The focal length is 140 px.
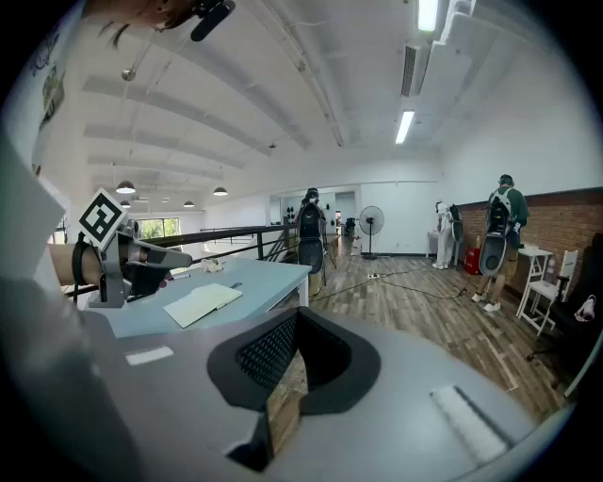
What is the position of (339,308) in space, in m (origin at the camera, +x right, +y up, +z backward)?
(0.486, -0.864, -1.580)

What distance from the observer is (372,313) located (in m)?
1.40

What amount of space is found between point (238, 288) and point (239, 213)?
18.334ft

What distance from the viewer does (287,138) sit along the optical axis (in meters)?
3.76

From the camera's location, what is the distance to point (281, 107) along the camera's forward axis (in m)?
2.45

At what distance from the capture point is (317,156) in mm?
4257

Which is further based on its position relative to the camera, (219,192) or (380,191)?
(219,192)

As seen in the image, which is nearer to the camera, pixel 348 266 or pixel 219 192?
pixel 348 266

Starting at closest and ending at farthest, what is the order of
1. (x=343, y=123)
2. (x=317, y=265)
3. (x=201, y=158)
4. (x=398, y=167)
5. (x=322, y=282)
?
(x=317, y=265) < (x=322, y=282) < (x=343, y=123) < (x=398, y=167) < (x=201, y=158)

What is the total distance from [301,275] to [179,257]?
69.4 cm

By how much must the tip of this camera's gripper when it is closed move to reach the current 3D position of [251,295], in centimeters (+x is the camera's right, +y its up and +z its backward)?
(-20.1, -19.6, -46.0)

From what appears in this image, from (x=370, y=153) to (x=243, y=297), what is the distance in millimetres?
4673

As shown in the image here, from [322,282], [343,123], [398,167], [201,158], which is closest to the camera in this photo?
[322,282]

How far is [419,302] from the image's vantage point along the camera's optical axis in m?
1.40

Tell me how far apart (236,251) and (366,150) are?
173.13 inches

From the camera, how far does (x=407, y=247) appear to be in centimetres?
339.5

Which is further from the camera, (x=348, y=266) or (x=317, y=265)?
(x=348, y=266)

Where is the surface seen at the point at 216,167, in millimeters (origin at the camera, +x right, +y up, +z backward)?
(-3185, 2685, -4643)

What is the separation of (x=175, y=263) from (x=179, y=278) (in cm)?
82.7

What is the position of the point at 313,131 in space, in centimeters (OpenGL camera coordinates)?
(37.8, 292.9, -337.4)

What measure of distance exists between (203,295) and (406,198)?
4.55 metres

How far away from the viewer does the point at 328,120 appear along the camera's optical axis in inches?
102.44

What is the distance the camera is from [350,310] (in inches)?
59.60

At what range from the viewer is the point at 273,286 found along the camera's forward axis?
653mm

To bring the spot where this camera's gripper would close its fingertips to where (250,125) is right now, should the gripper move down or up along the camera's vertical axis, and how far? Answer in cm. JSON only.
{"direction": "up", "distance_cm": 297.8}

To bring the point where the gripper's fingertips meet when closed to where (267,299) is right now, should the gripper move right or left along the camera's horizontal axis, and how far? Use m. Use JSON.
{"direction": "left", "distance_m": 0.122}

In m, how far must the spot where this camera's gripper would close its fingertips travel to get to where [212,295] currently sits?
0.59
